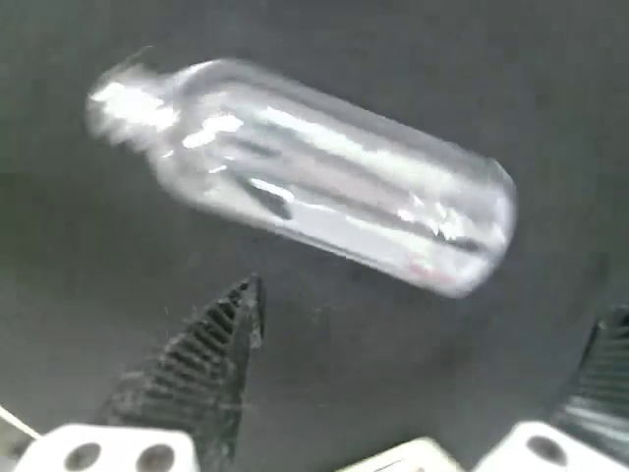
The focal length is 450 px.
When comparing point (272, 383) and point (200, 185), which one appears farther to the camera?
point (272, 383)

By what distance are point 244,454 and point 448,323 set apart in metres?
0.112

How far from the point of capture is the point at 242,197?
15.1 centimetres

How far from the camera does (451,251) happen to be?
0.158 meters

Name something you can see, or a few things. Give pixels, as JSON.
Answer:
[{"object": "clear uncapped bottle", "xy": [314, 177]}]

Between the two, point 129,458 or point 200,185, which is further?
point 200,185

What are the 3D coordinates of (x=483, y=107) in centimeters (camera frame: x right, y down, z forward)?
(5.3, -3.8, 13.6)

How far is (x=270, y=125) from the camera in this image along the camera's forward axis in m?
0.141

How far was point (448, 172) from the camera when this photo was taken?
14.5 centimetres

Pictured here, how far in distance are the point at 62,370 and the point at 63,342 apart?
0.015 m

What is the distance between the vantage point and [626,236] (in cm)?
15.4

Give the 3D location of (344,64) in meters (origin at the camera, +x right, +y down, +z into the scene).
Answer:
(0.011, -0.049, 0.132)

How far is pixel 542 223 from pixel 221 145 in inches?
4.37

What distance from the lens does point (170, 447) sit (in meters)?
0.073

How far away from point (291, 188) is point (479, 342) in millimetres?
97

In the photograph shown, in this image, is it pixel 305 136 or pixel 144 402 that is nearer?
pixel 144 402

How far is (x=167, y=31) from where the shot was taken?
0.129m

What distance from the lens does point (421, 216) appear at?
0.153 metres
